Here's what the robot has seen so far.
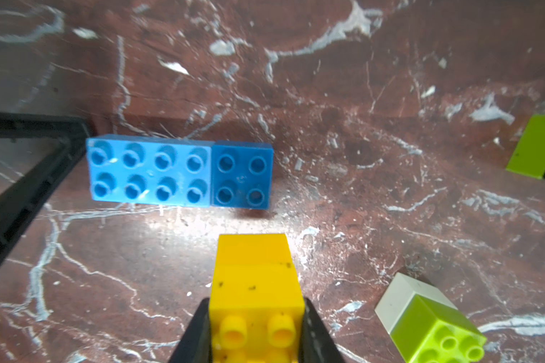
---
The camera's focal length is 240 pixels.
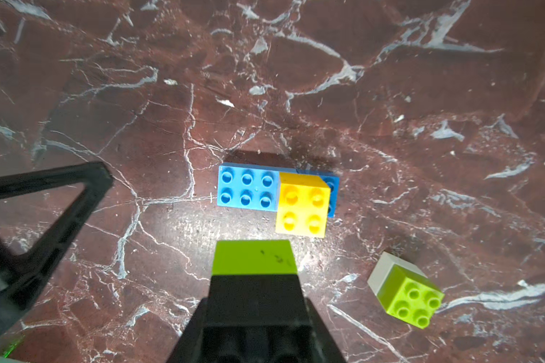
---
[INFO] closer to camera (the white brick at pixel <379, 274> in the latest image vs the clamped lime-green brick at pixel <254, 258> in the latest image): the clamped lime-green brick
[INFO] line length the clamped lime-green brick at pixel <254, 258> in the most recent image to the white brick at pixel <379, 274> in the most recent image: 6.6 inches
